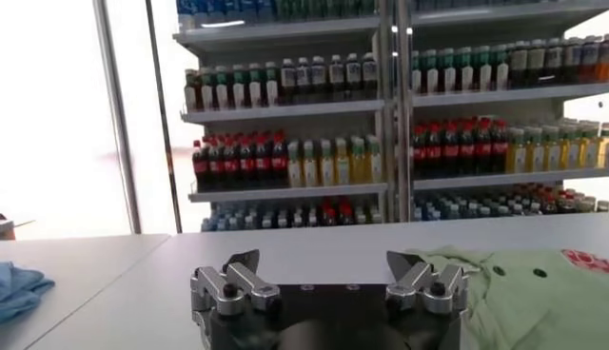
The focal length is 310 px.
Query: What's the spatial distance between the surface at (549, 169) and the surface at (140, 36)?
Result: about 2306 mm
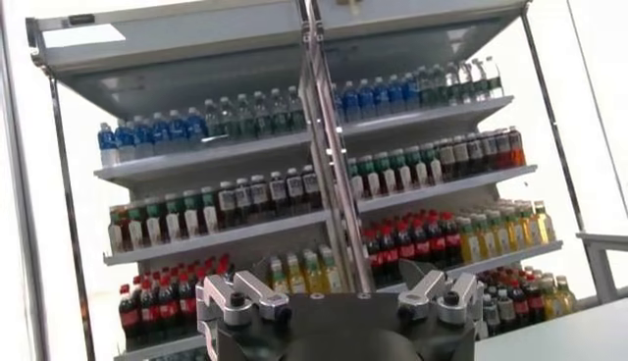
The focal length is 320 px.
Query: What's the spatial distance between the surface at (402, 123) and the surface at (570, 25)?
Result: about 1755 mm
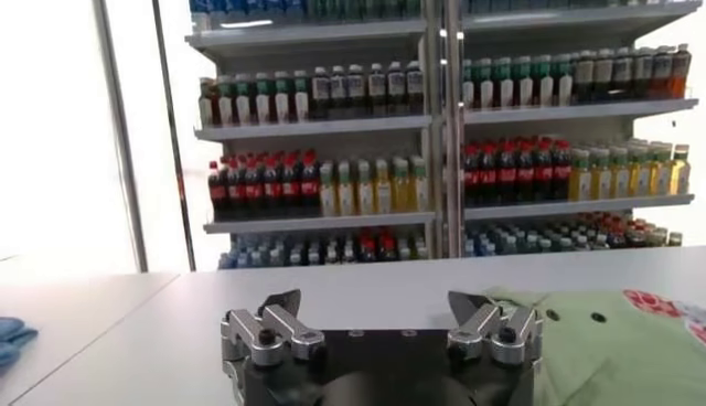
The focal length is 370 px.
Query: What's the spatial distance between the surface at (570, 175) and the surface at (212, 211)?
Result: about 1402 mm
